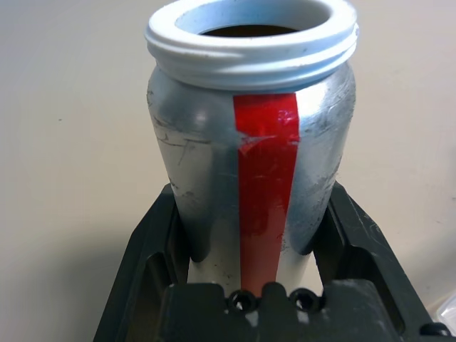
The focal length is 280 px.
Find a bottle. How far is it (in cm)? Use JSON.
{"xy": [256, 164], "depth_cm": 6.2}
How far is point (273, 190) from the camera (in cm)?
6.8
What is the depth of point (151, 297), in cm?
7.5
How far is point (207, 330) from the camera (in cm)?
5.4
